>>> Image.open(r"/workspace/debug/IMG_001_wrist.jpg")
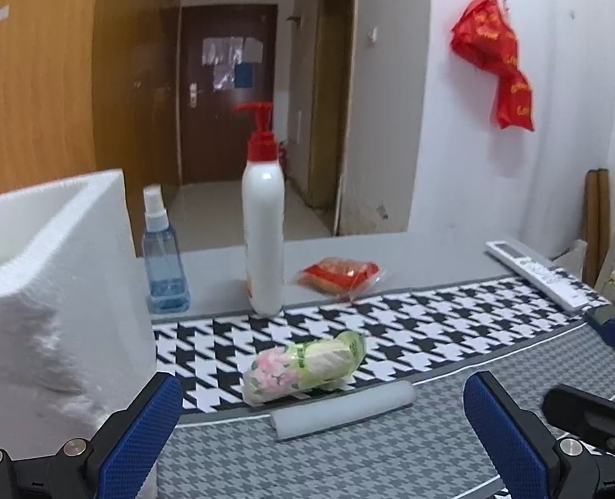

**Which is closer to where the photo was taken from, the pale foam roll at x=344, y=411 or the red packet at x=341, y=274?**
The pale foam roll

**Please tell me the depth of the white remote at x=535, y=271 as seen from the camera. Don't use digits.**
Forty centimetres

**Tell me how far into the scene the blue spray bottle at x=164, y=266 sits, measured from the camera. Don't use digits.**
Thirty-two centimetres

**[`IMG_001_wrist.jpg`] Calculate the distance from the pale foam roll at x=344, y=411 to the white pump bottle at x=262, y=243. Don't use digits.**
Sixteen centimetres

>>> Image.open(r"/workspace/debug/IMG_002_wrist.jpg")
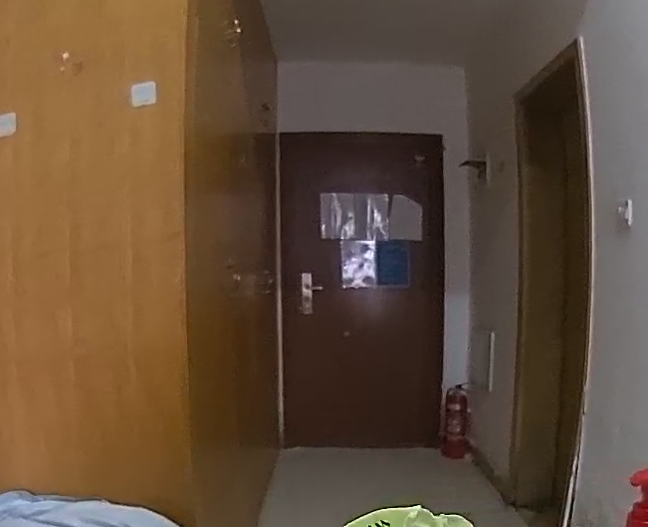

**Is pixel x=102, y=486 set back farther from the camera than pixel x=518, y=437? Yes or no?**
No

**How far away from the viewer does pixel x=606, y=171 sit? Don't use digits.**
One hundred ninety-five centimetres

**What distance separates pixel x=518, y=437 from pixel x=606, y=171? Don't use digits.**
One hundred forty-one centimetres

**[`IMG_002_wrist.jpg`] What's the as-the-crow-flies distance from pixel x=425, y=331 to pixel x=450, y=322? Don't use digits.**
Seventeen centimetres

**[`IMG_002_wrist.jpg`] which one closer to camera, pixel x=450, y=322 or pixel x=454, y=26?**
Pixel x=454, y=26

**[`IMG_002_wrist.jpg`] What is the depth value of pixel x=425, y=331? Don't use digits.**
Three hundred eighty-seven centimetres

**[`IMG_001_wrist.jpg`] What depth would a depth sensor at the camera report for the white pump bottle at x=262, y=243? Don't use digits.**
Thirty centimetres

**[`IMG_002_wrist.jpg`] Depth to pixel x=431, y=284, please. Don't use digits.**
Three hundred eighty-nine centimetres

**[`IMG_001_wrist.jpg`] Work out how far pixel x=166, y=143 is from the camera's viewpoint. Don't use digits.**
Two hundred seventy-four centimetres

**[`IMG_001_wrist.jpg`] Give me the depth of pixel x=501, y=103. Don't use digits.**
One hundred twenty-three centimetres

